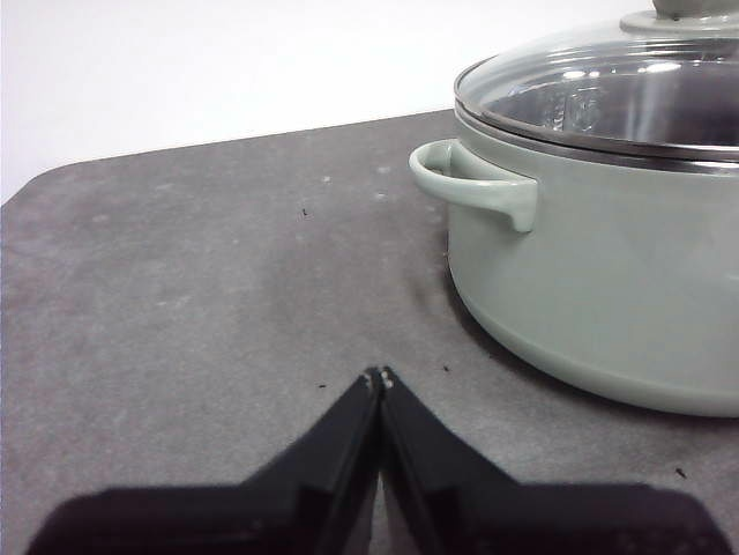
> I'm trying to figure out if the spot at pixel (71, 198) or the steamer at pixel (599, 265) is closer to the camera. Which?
the steamer at pixel (599, 265)
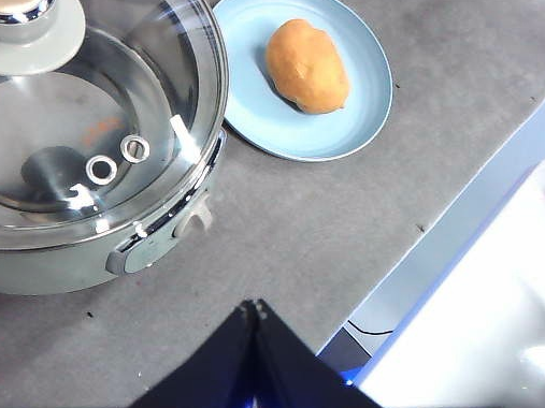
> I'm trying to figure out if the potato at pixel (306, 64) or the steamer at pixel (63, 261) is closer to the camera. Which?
the steamer
